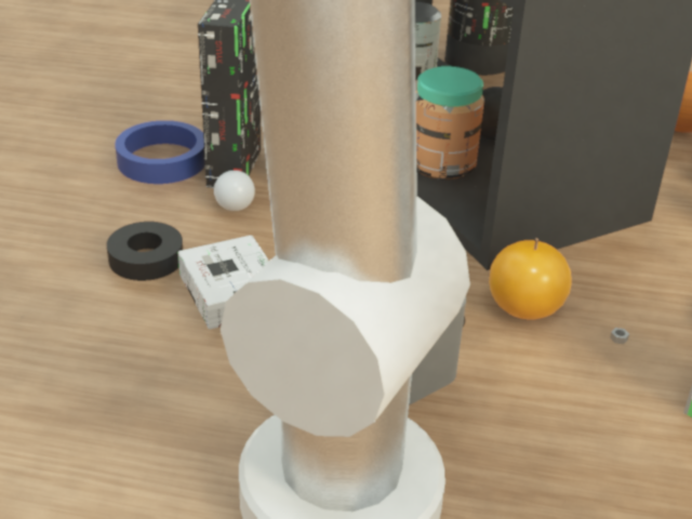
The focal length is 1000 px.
If I'm looking through this camera, how far away is the surface at (477,193), in cm?
Answer: approx. 101.3 cm
Estimate how far from the lens the surface at (249,463) is. Answer in cm.
Answer: approx. 67.6 cm
farther from camera: the surface at (502,63) than the ball located at (234,190)?
Answer: yes
Compute the depth of the surface at (321,483) in camera coordinates. Answer in cm.
Answer: approx. 63.3 cm
